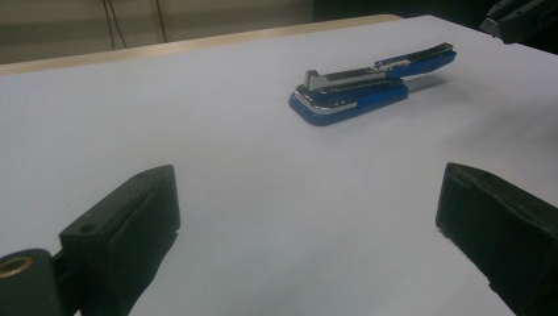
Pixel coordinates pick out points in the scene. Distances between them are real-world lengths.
1. Calculate the distance from the point at (241, 211) to the point at (45, 113).
About 21.9 centimetres
2. Give me the depth of the point at (479, 295).
About 15.8 centimetres
3. How far would I have to move to get from the point at (184, 271) to the point at (479, 295) in a straight line?
About 16.6 centimetres
4. I'd like to know which is nearer the camera: the point at (517, 149) or the point at (224, 223).
The point at (224, 223)
5. Are the camera and the point at (241, 211) separated by more than 8.2 centimetres? Write 1 for yes and 0 for no.
1
6. The point at (224, 223) and the point at (517, 149): distance?
About 27.1 centimetres
